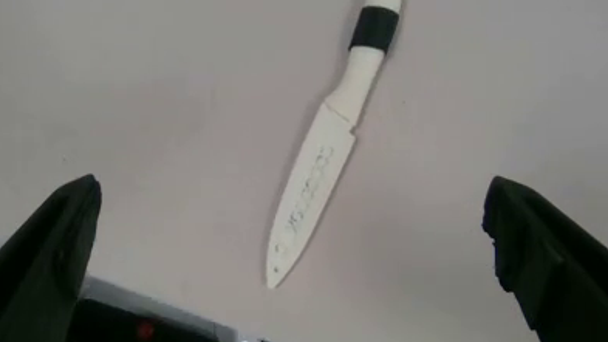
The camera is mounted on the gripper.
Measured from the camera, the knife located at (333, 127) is 11.8 inches away.
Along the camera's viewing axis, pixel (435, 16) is 12.4 inches out.
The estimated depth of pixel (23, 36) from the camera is 12.5 inches.
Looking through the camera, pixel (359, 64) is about 11.9 inches away.
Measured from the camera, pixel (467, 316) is 11.8 inches away.
